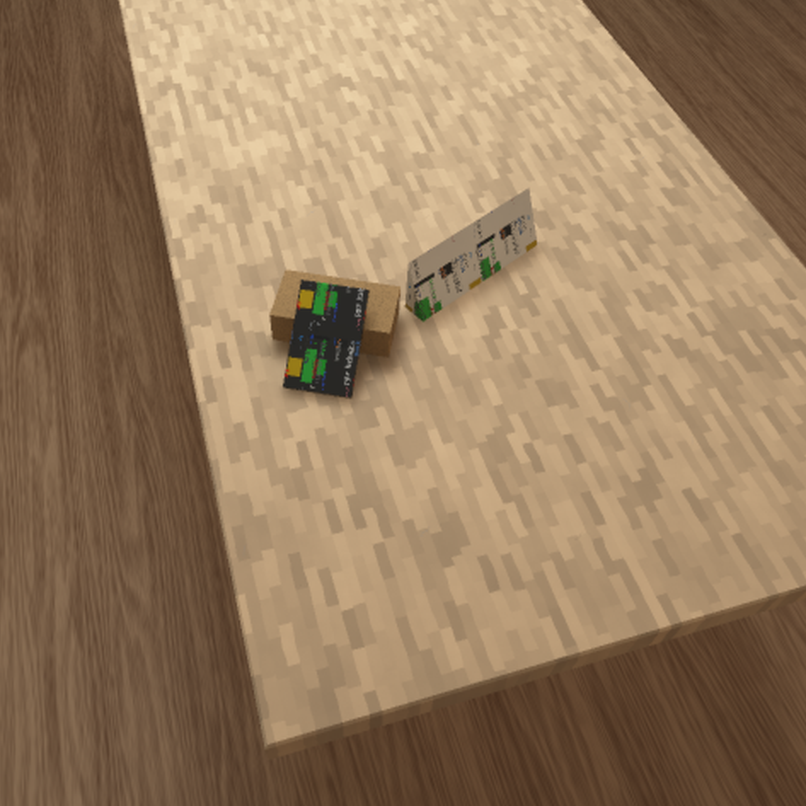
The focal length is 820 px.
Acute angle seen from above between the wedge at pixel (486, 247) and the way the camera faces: 43°
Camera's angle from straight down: 37°
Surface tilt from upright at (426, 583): 90°
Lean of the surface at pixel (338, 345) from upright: 57°
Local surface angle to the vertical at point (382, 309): 90°
